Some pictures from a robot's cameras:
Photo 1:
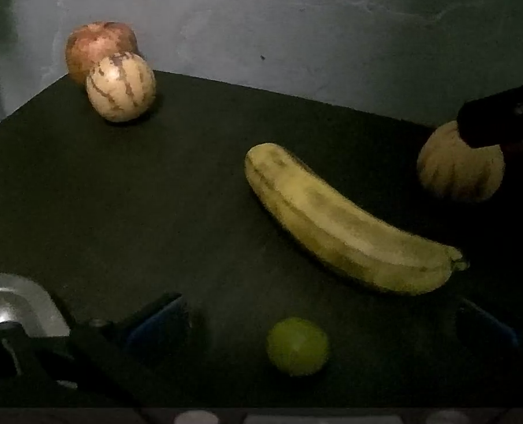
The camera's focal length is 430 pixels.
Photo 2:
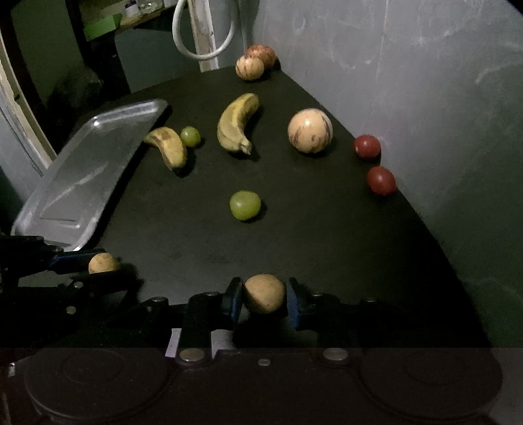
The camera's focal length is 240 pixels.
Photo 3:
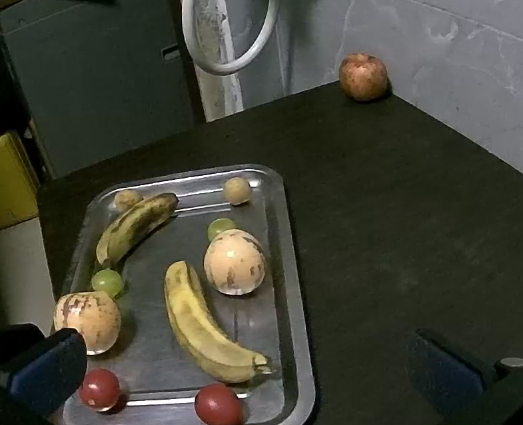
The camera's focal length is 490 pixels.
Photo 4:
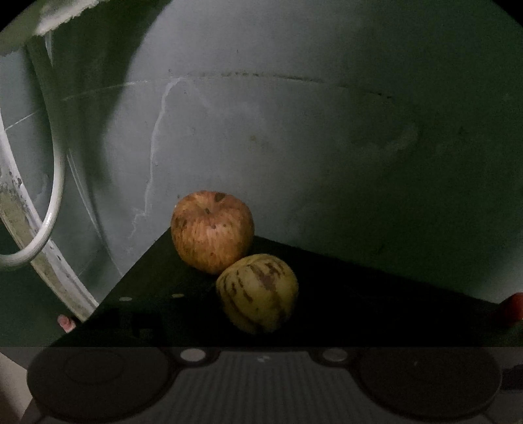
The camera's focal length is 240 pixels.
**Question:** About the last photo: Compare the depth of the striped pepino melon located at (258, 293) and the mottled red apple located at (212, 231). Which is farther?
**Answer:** mottled red apple

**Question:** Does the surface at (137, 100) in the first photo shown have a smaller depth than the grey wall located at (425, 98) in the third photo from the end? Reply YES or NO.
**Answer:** NO

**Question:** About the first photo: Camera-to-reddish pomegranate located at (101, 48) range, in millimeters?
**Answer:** 313

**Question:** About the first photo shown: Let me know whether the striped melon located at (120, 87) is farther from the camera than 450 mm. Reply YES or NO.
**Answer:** NO

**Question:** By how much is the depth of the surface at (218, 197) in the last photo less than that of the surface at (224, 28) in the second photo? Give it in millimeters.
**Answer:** 398

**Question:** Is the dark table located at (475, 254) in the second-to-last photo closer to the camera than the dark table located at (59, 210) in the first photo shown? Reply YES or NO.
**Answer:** NO

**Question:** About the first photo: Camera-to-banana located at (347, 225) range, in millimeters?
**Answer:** 193

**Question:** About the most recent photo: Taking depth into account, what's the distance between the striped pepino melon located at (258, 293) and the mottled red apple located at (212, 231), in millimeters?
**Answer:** 58

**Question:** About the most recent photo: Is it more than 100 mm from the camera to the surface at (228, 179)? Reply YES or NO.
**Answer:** YES

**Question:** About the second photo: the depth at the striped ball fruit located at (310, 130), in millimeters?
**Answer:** 245

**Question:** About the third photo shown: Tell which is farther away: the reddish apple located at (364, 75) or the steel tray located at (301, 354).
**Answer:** reddish apple

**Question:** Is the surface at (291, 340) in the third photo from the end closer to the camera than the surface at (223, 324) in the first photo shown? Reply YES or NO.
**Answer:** YES

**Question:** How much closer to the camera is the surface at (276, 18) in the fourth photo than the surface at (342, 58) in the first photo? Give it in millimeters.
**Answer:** 192

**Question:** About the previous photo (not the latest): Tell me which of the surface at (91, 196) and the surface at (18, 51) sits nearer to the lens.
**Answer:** surface at (91, 196)

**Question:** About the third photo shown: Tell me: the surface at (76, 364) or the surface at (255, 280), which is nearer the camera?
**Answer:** surface at (76, 364)

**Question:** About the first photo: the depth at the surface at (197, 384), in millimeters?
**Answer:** 175

